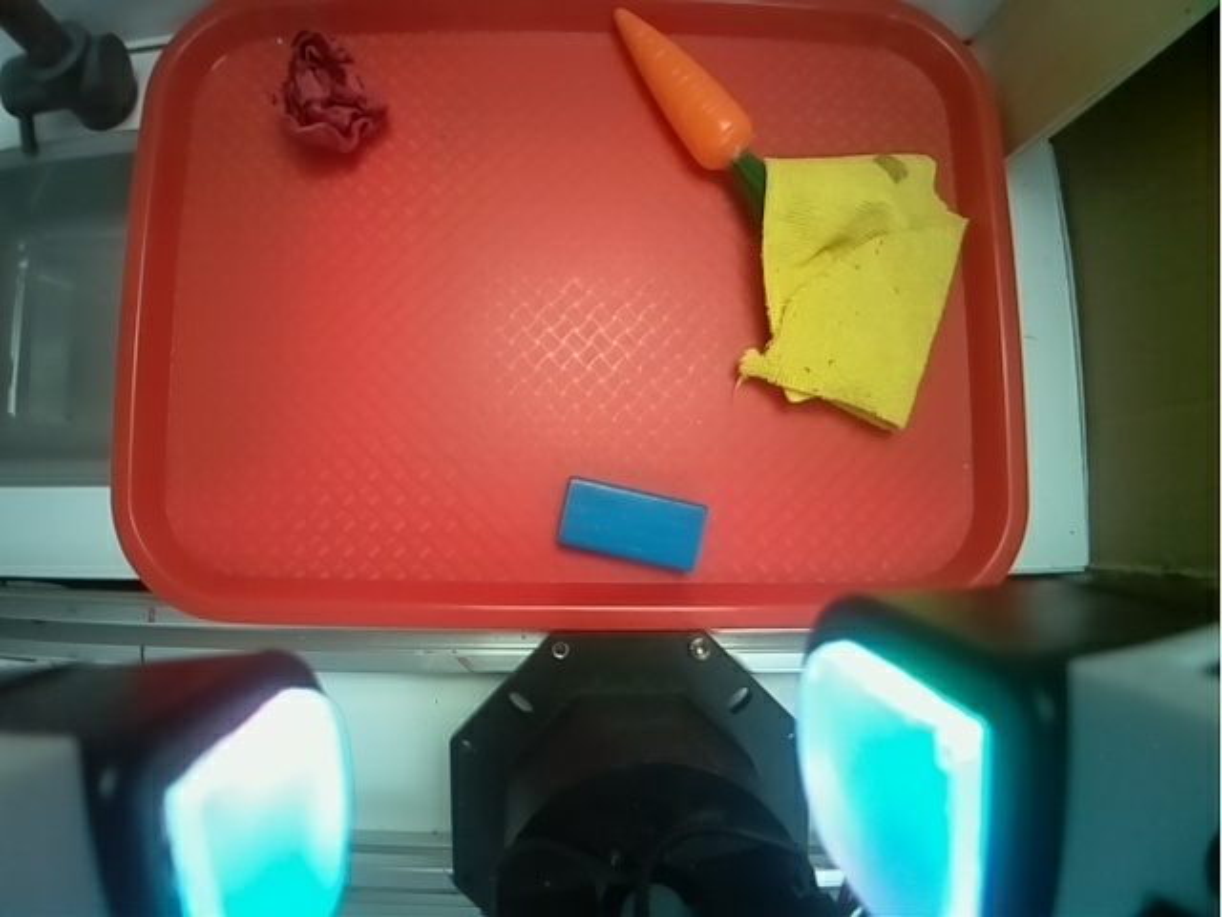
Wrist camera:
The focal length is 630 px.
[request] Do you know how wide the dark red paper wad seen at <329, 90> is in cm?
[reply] Approx. 3.7 cm
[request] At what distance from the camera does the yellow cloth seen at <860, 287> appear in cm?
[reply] Approx. 28.0 cm
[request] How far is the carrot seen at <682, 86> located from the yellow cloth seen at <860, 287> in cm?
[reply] Approx. 12.2 cm
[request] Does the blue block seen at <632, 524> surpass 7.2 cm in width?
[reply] No
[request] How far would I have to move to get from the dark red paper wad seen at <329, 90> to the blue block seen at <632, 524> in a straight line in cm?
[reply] Approx. 23.2 cm
